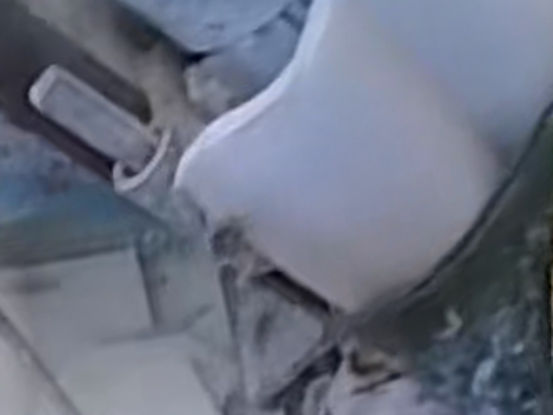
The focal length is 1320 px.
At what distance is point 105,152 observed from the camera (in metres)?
0.597

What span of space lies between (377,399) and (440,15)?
0.797ft

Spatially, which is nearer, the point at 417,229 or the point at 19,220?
the point at 417,229

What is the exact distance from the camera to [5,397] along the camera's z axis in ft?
2.685

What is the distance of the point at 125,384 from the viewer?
81.8 cm

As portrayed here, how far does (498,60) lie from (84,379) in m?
0.341

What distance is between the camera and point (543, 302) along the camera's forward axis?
0.672 meters

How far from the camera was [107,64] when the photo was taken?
2.096ft

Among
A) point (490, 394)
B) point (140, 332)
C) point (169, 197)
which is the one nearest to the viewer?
point (169, 197)

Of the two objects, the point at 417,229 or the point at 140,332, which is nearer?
the point at 417,229

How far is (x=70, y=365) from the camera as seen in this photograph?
2.756 feet

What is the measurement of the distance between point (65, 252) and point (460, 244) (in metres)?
0.358

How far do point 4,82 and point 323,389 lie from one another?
29.4 centimetres

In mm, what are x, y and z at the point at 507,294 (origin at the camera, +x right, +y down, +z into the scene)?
(112, 42, 663)

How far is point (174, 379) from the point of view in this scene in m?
0.814

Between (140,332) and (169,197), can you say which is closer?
(169,197)

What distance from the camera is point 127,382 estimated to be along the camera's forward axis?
819 millimetres

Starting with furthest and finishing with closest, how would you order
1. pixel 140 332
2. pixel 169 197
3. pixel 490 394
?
pixel 140 332, pixel 490 394, pixel 169 197

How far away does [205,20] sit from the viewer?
0.614 m

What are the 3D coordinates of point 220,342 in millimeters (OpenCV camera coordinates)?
(-35, 84, 830)

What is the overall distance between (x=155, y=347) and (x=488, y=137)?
29.0 cm

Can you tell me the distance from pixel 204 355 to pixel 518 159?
261 mm

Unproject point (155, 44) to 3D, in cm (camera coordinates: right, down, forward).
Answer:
(-6.1, -8.3, 66.7)
